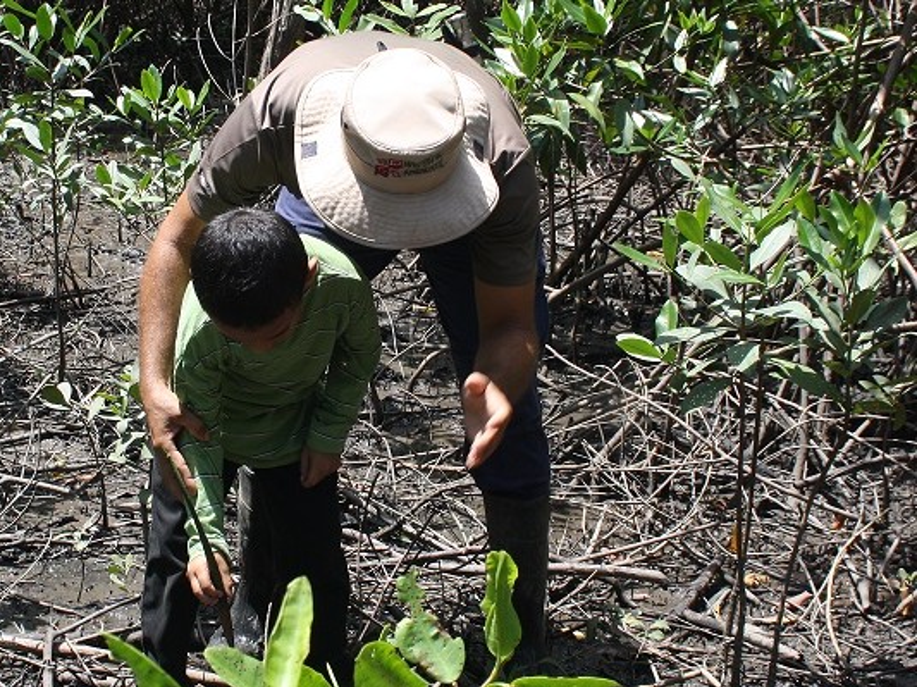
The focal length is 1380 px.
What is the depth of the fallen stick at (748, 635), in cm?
305.9
